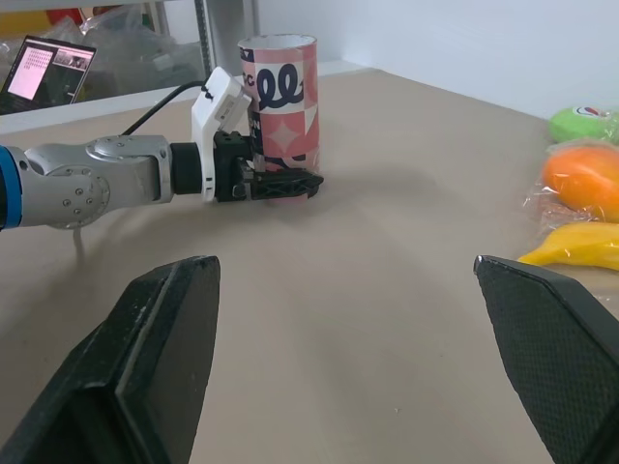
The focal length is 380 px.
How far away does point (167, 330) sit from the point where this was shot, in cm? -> 6.3 centimeters
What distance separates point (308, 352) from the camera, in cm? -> 23.7 centimeters
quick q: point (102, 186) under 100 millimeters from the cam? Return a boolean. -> false
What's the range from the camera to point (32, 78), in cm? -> 87.8 centimeters
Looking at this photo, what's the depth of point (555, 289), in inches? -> 2.8 inches
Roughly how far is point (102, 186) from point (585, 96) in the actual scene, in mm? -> 577 millimeters
